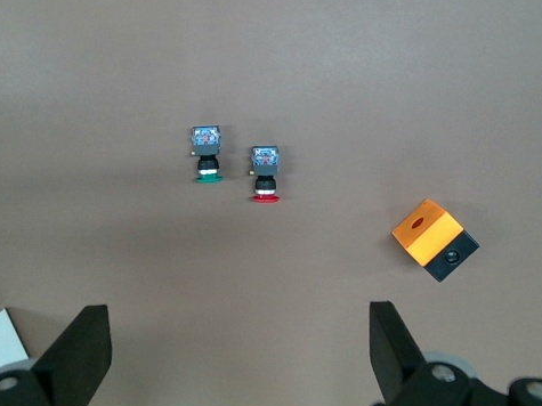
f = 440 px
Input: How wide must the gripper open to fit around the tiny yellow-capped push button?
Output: 0.088 m
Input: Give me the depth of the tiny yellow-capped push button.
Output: 0.558 m
